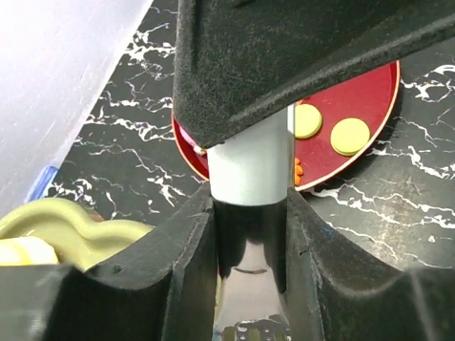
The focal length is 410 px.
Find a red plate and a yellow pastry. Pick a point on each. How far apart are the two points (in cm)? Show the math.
Red plate: pixel (361, 97), depth ≈ 49.6 cm
Yellow pastry: pixel (350, 134), depth ≈ 47.4 cm
Offset across the image ≈ 4.8 cm
Depth offset = 49.6 − 47.4 = 2.2 cm
Distance = √(offset across the image² + depth offset²) = √(4.8² + 2.2²) = 5.3 cm
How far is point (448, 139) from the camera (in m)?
0.442
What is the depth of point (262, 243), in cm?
11.9
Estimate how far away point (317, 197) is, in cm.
46.9
